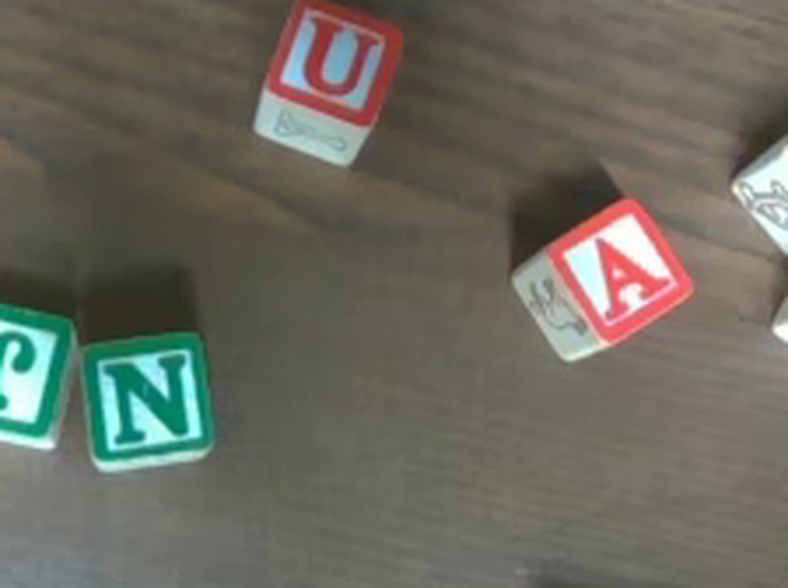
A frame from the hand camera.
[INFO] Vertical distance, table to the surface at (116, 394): 3.0 centimetres
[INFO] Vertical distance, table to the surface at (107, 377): 3.1 centimetres
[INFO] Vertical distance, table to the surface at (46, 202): 0.0 centimetres
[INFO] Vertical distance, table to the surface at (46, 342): 3.1 centimetres
